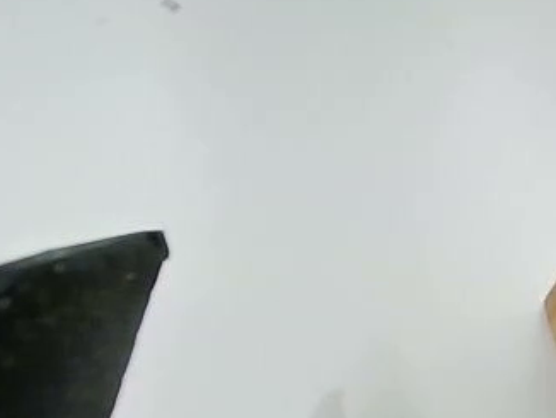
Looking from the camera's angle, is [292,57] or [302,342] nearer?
[302,342]

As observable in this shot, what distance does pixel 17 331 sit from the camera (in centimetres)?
6.7

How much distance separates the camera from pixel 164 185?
0.246 m

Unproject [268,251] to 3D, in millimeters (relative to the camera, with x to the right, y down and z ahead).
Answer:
(-3, 17, 206)

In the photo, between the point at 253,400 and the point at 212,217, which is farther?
the point at 212,217

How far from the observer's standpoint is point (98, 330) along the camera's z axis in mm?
82

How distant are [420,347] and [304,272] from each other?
0.053m

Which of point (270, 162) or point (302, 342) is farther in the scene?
point (270, 162)

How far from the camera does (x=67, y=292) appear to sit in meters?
0.076

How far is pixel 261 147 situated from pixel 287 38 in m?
0.105

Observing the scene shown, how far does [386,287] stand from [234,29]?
0.223 m

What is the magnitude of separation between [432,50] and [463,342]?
7.60 inches

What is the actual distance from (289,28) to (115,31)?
0.111m

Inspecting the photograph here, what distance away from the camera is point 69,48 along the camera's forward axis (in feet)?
1.145

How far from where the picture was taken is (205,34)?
34.1cm

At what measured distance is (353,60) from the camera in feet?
0.973

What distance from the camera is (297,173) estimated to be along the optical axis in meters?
0.237

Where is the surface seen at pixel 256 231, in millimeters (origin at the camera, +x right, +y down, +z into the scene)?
(-8, 9, 216)

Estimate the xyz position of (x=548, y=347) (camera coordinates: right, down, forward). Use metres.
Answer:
(0.088, 0.046, 0.156)

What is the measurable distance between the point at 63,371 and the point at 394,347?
4.44 inches

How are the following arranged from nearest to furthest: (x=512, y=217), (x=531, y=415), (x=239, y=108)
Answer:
(x=531, y=415)
(x=512, y=217)
(x=239, y=108)

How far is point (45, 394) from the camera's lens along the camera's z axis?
7.1cm

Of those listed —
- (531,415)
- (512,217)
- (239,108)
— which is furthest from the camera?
(239,108)
